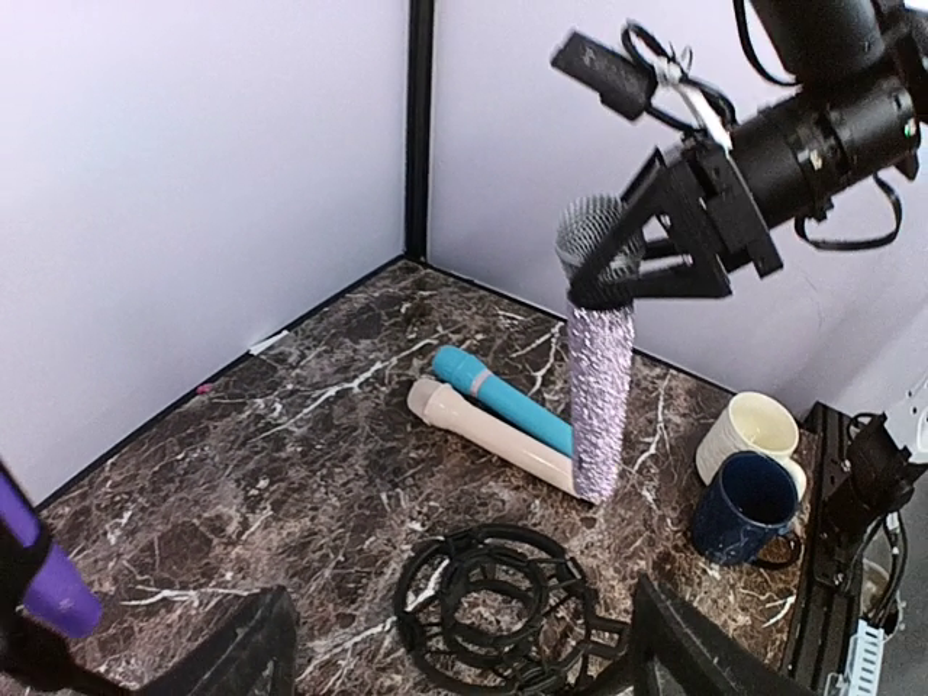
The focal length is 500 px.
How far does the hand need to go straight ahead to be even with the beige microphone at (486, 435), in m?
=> 0.37 m.
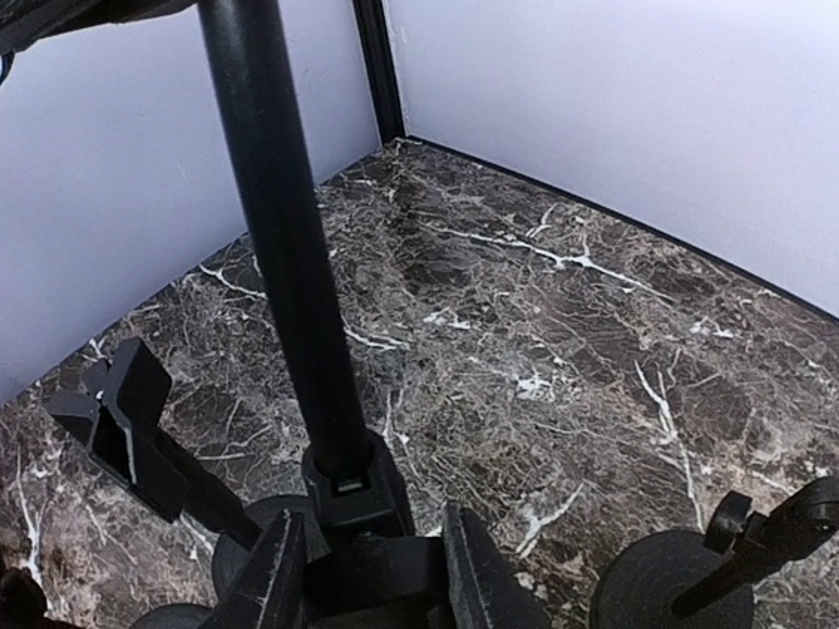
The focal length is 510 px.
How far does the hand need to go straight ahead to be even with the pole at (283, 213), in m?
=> 0.01 m.
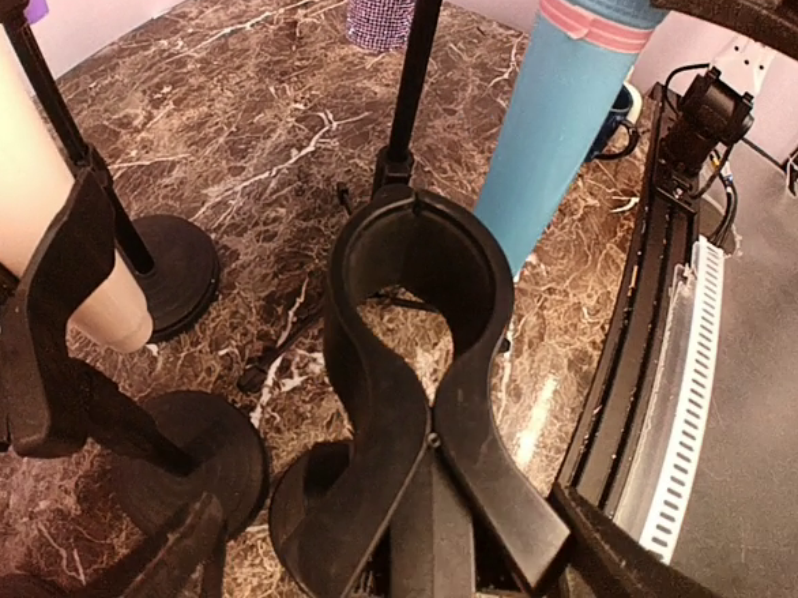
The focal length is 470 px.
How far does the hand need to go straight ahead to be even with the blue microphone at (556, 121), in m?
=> 0.08 m.
